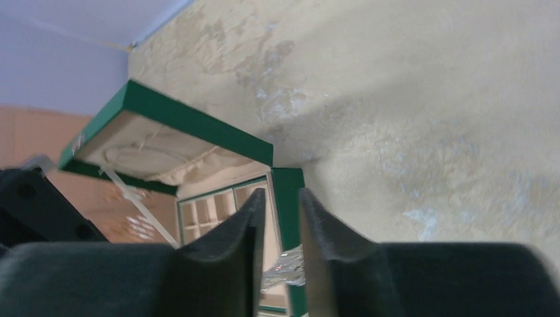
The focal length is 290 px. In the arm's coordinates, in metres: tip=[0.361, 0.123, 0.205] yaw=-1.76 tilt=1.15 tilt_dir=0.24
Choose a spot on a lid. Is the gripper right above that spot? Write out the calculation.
Lid: at (166, 145)
Going straight down, the gripper lands at: (414, 189)
Error right in the image ≈ -0.231 m
Error up in the image ≈ 0.052 m
Image right, in the arm's axes = (cos(yaw), sin(yaw)) = (cos(-1.76), sin(-1.76)) = (-0.188, -0.982)
Image up, in the arm's axes = (-sin(yaw), cos(yaw)) = (0.982, -0.188)
Move = error right × image right + error up × image up = -0.231 × (-0.188, -0.982) + 0.052 × (0.982, -0.188) = (0.094, 0.217) m
Target = tip + move = (0.361, 0.123) + (0.094, 0.217) = (0.455, 0.340) m
Length of the move = √(0.094² + 0.217²) = 0.236 m
Lined up (within 0.02 m)? 0.236 ≥ 0.02, so no
